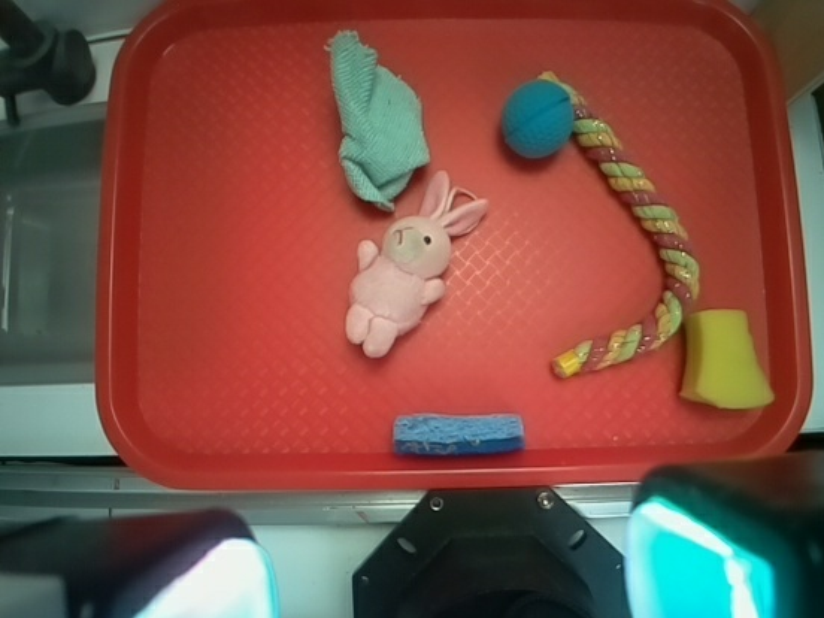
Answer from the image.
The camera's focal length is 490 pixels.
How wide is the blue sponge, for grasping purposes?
about 21 mm
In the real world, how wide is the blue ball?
about 39 mm
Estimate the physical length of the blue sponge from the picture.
about 69 mm
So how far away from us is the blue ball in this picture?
about 262 mm
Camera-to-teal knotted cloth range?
about 253 mm
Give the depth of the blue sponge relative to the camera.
about 260 mm
